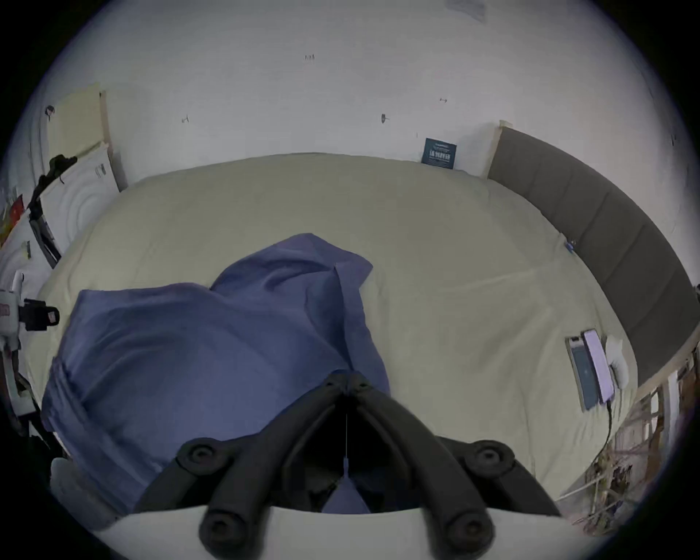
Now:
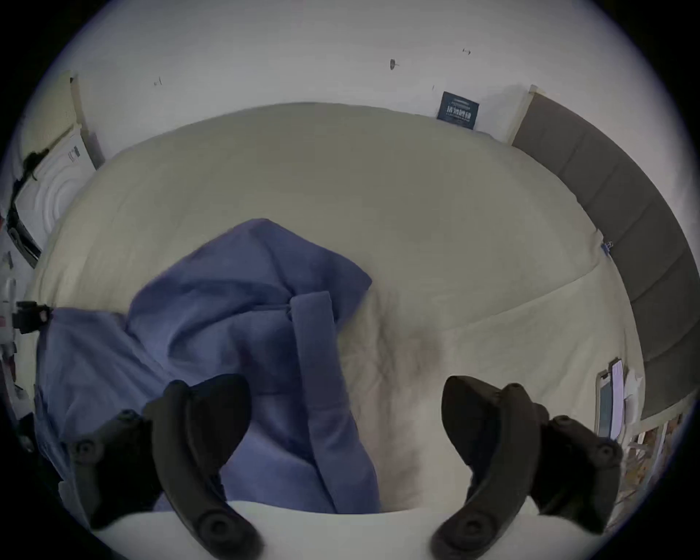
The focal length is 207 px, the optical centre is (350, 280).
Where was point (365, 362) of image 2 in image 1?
[371, 306]
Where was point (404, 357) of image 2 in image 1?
[394, 304]
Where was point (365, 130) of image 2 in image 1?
[363, 178]
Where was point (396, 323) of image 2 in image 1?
[388, 288]
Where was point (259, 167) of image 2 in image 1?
[292, 205]
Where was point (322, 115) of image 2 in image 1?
[330, 166]
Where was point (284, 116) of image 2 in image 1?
[300, 167]
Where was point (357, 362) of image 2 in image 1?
[367, 306]
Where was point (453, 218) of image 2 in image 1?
[425, 234]
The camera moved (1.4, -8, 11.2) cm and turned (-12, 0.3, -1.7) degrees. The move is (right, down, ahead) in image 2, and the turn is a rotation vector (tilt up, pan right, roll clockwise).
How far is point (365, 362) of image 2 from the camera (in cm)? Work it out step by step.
Same point in image 1: (371, 306)
Lens distortion: small
Corrected for the turn = (371, 306) rotated by (12, -0.3, 1.7) degrees = (370, 263)
Shift in y = 263 - 362 = -99 px
Pixels from centre = 263 - 280 = -17 px
Depth = (focal length · move down - pixels from centre · move ahead) / shift = (207 · (-8) - (-17) · 11.2) / (-99) = (-1656 - (-190.4)) / (-99) = -1465.6 / (-99) = 14.8 cm
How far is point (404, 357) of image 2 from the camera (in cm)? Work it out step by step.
Same point in image 1: (394, 304)
Lens distortion: small
Corrected for the turn = (394, 304) rotated by (12, -0.3, 1.7) degrees = (393, 262)
Shift in y = 262 - 357 = -95 px
Pixels from centre = 262 - 280 = -18 px
Depth = (focal length · move down - pixels from centre · move ahead) / shift = (207 · (-8) - (-18) · 11.2) / (-95) = (-1656 - (-201.6)) / (-95) = -1454.4 / (-95) = 15.3 cm
